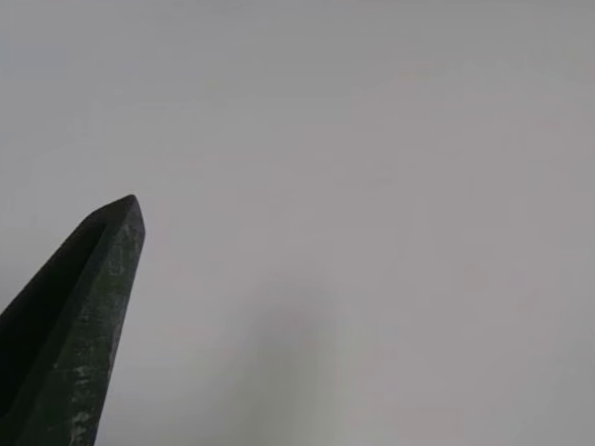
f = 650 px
1. How much farther from the viewer is the spot at pixel [236, 11] than the spot at pixel [162, 312]?
0.067 m
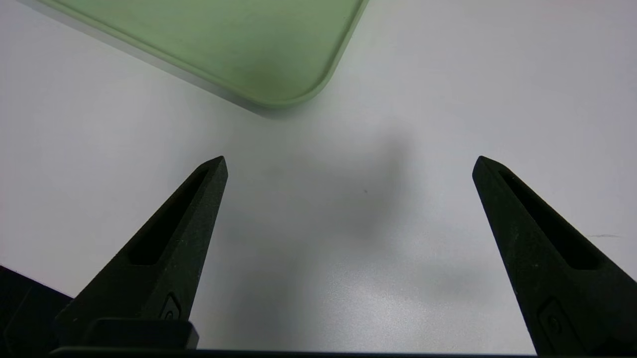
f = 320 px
2. How much farther from the viewer is the spot at pixel [349, 314] than the spot at pixel [198, 189]?
0.090 m
